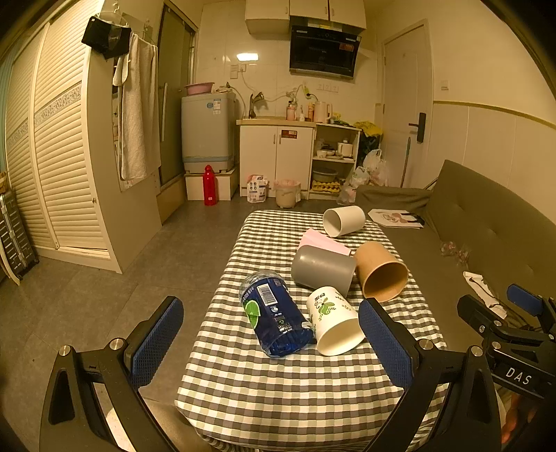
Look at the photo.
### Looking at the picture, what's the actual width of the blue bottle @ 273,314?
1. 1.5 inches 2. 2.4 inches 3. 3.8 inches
2

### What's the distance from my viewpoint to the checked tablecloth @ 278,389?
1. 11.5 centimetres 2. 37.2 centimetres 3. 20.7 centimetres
3

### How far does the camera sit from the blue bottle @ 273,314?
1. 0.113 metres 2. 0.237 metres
2

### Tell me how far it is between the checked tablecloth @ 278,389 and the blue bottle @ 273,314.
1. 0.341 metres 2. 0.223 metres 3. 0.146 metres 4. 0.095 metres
4

